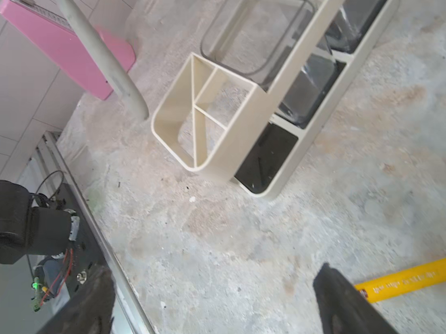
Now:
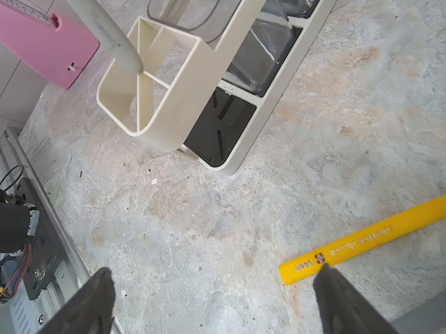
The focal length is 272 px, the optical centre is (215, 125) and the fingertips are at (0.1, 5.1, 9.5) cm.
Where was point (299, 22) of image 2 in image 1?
[343, 57]
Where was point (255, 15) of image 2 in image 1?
[305, 58]
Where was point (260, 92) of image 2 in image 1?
[302, 123]
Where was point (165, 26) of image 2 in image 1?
[219, 66]
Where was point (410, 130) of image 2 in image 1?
out of view
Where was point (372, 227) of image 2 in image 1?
[416, 268]
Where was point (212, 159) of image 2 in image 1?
[253, 186]
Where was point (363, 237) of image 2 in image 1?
[408, 278]
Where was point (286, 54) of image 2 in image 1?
[329, 88]
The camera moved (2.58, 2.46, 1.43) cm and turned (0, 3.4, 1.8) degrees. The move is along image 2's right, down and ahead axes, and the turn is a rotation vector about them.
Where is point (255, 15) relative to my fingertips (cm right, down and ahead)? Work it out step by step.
Match in image 1: (305, 58)
Lens distortion: small, but non-square pixels can throw off triangulation
Estimated depth ≈ 18.8 cm
Right of the camera ≈ 2.8 cm
Down from the camera ≈ -7.1 cm
From the fingertips = (right, down, depth) - fingertips = (2.8, -7.1, 18.8) - (0.1, 5.1, 9.5) = (2.7, -12.2, 9.3) cm
Between the fingers? no
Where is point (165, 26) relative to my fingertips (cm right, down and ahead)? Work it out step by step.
Match in image 1: (219, 66)
Lens distortion: small
Without the rotation = (219, 66) rotated by (0, -3.4, -1.8) degrees = (201, 66)
Shift in y = 66 - 26 = 40 px
Pixels from centre = 66 - 125 = -59 px
Depth = (focal length · move down - pixels from centre · move ahead) / shift = (272 · 2.46 - (-59) · 1.43) / 40 = (669.12 - (-84.37)) / 40 = 753.49 / 40 = 18.8 cm
Right of the camera ≈ -3.5 cm
Down from the camera ≈ -6.4 cm
From the fingertips = (right, down, depth) - fingertips = (-3.5, -6.4, 18.8) - (0.1, 5.1, 9.5) = (-3.6, -11.5, 9.3) cm
Between the fingers? no
